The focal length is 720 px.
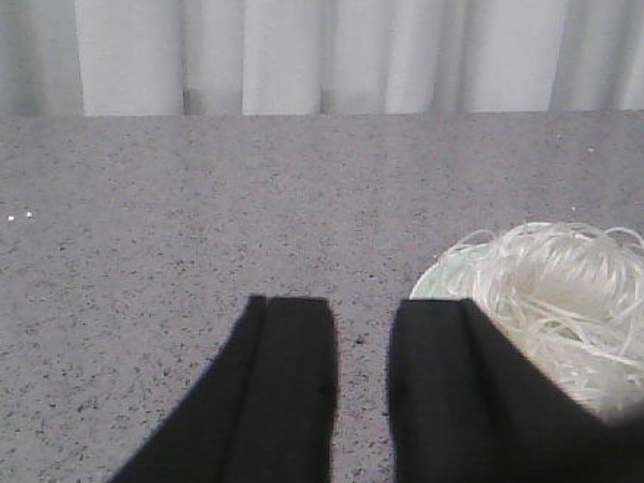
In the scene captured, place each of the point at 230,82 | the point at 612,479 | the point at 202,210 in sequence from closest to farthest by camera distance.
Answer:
the point at 612,479 < the point at 202,210 < the point at 230,82

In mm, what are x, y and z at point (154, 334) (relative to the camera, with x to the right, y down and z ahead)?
(-95, 52, 422)

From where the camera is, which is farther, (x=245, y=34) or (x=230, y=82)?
(x=230, y=82)

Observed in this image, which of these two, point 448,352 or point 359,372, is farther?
point 359,372

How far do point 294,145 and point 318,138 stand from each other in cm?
2.8

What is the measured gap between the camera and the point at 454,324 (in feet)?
0.35

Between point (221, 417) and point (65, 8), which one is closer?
point (221, 417)

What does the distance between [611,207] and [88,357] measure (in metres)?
0.40

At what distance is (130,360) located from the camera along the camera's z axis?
0.40 metres

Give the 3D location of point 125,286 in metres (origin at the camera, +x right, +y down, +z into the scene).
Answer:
(-0.122, 0.027, 0.460)

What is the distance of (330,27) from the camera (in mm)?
690

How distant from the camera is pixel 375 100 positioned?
0.72 m

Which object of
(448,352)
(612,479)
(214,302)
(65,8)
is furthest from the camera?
(65,8)

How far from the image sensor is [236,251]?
1.625 ft

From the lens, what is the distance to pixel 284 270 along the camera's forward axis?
18.76 inches

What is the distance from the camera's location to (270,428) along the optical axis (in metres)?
0.08

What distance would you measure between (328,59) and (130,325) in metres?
0.38

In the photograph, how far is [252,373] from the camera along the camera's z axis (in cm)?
9.3

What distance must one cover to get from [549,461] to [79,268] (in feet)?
1.44

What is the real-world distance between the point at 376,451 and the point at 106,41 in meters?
0.46

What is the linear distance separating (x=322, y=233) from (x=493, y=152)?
0.21m

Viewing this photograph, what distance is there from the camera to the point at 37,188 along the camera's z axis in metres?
0.56

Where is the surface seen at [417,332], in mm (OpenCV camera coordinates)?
(14, 13, 105)
